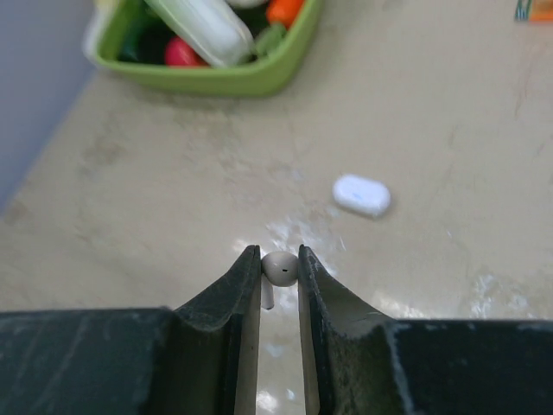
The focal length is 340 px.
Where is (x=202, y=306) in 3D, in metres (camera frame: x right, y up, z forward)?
(-0.019, -0.022, 0.081)

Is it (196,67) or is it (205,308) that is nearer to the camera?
(205,308)

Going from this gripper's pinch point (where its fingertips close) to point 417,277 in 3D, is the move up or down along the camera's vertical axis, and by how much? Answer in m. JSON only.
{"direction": "down", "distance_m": 0.049}

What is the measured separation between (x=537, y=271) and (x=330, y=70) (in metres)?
0.36

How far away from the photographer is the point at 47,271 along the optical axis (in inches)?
19.74

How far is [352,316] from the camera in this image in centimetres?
7.4

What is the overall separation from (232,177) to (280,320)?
202 mm

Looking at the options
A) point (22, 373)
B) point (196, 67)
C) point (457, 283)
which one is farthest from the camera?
point (196, 67)

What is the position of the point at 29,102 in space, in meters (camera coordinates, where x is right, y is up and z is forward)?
(-0.452, 0.197, 0.599)

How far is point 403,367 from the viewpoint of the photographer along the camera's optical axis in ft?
0.10

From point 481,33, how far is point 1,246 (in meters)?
0.79

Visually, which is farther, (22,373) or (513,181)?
(513,181)

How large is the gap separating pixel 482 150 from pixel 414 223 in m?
0.12

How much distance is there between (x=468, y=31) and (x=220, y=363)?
543mm

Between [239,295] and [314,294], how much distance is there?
0.065ft

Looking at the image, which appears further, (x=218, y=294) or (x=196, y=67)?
(x=196, y=67)

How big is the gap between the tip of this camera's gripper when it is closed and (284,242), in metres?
0.26

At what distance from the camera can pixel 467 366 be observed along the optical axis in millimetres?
30

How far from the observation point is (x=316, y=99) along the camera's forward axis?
0.48 metres

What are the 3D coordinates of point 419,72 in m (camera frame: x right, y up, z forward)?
(0.181, 0.186, 0.448)

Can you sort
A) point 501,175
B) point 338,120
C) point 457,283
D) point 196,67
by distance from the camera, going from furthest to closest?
point 196,67 > point 338,120 > point 501,175 > point 457,283

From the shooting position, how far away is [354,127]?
17.48 inches

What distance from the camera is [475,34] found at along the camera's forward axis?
1.460 ft

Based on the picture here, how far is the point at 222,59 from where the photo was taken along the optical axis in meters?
0.45

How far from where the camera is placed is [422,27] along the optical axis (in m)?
0.47

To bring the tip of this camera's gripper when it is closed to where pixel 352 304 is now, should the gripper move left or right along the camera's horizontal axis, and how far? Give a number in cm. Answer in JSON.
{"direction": "right", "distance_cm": 1.8}

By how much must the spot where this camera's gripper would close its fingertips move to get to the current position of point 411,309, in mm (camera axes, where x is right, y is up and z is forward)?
(132, -80, 195)
